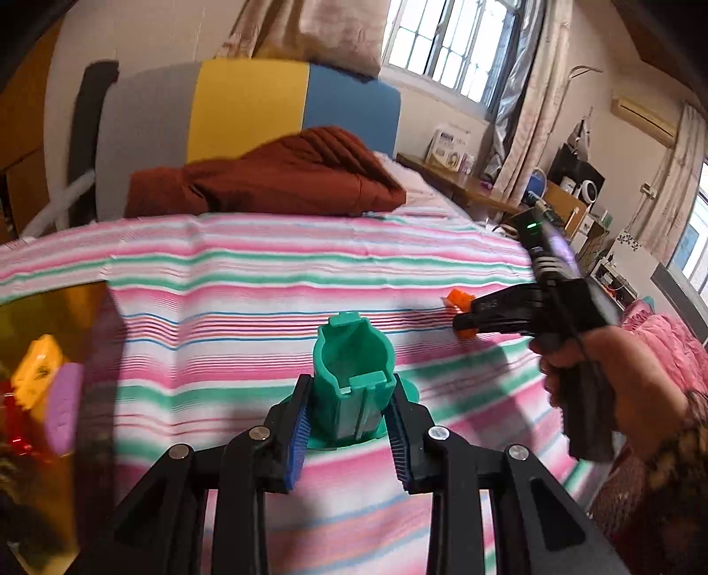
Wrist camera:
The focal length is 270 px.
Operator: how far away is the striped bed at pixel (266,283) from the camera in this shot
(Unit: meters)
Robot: I'd estimate 0.271 meters.
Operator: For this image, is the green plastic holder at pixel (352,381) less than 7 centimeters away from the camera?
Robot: nope
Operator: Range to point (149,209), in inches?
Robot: 12.6 inches or so.
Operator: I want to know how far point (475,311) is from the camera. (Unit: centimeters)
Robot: Maybe 21.3 centimeters.
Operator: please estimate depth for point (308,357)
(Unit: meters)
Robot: I'd estimate 0.216 meters.
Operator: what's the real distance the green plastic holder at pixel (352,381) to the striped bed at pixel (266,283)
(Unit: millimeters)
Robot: 208 millimeters
